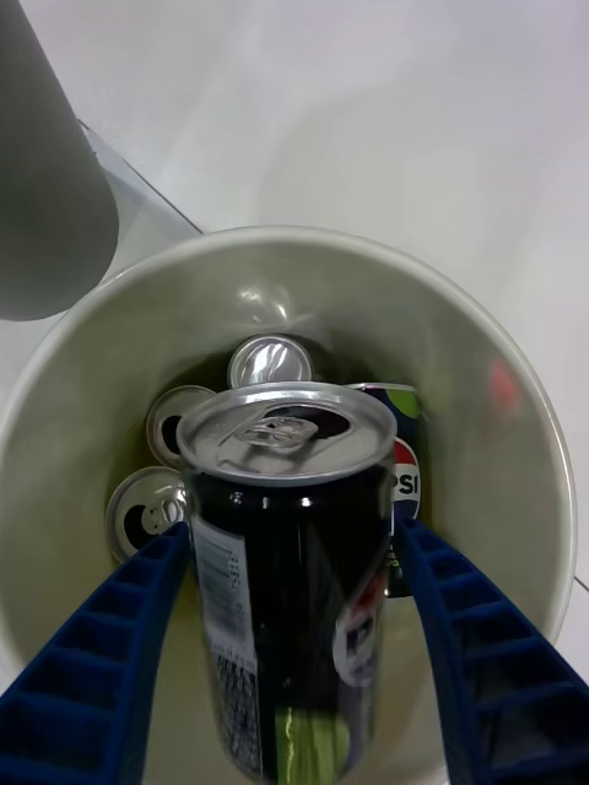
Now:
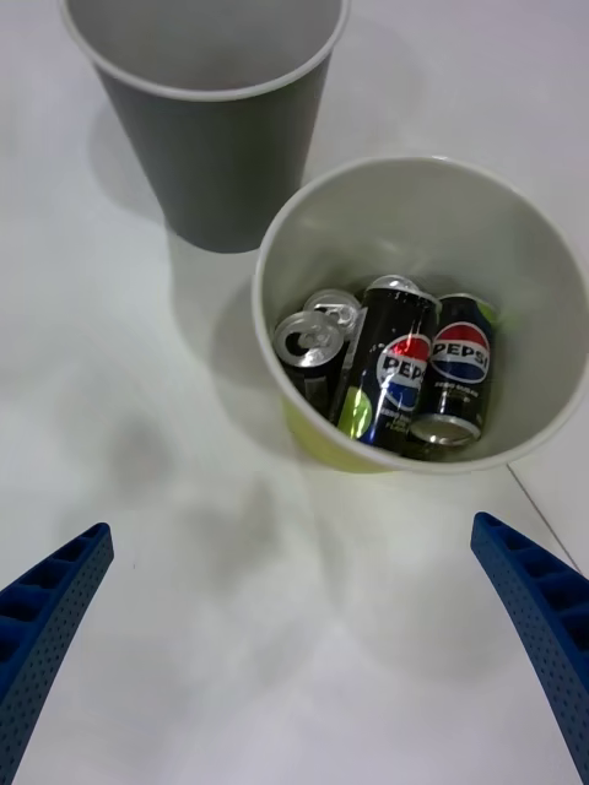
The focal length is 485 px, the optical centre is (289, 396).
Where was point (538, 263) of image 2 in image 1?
[457, 348]
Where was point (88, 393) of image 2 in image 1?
out of view
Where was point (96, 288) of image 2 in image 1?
out of view
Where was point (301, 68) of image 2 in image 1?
out of view
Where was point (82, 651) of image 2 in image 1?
out of view
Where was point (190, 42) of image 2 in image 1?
out of view
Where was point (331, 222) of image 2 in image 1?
[124, 353]
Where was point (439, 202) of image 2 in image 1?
[281, 277]
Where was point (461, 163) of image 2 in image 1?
[288, 236]
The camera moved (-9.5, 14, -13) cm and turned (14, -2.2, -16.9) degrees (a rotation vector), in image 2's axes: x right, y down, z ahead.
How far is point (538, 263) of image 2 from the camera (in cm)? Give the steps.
Match in image 1: (457, 348)
Lens distortion: small
Corrected for the turn = (457, 348) rotated by (-14, 2.2, 16.9) degrees = (470, 521)
Disparity in y = 521 − 263 = 258 px
Pixels from centre = 521 − 396 = 125 px
Depth = (focal length × move down − pixels from centre × move ahead) ÷ disparity = (485 × 14 − 125 × (-13)) ÷ 258 = (6790 − (-1625)) ÷ 258 = 8415 ÷ 258 = 32.6 cm
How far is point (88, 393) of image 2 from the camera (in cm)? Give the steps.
Match in image 1: out of view, so can't triangulate
Depth ≈ 48.8 cm
